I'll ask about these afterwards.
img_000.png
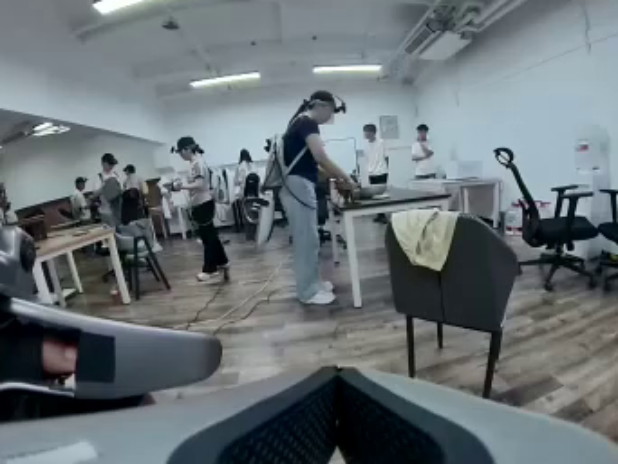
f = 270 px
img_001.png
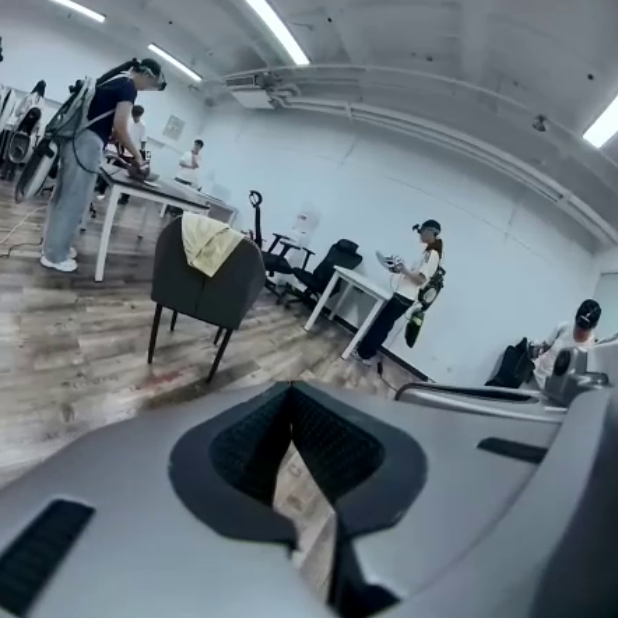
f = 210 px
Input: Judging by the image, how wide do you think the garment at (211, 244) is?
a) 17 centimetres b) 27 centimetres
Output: a
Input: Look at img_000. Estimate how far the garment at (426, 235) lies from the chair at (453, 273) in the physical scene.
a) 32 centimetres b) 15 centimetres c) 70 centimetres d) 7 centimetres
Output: b
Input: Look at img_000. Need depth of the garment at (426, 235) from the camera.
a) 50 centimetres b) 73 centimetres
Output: b
